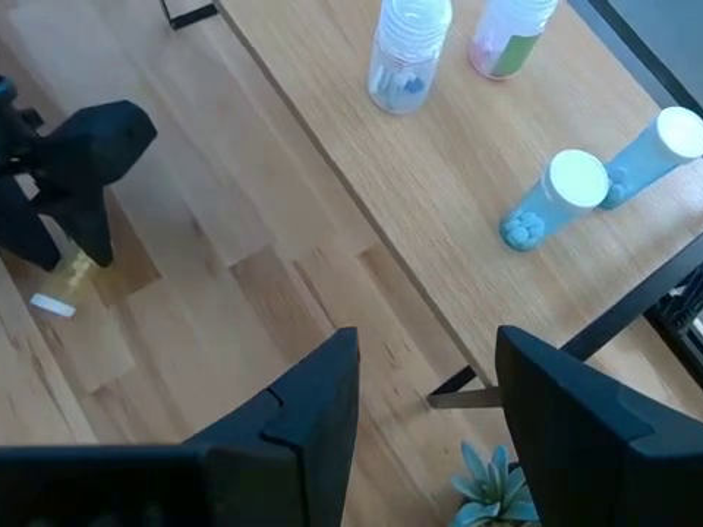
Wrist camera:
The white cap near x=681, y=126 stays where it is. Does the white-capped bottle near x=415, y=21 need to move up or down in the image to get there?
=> down
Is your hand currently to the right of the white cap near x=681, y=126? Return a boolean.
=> False
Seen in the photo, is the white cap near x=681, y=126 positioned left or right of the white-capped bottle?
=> right
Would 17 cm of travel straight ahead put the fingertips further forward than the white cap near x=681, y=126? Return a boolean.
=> True
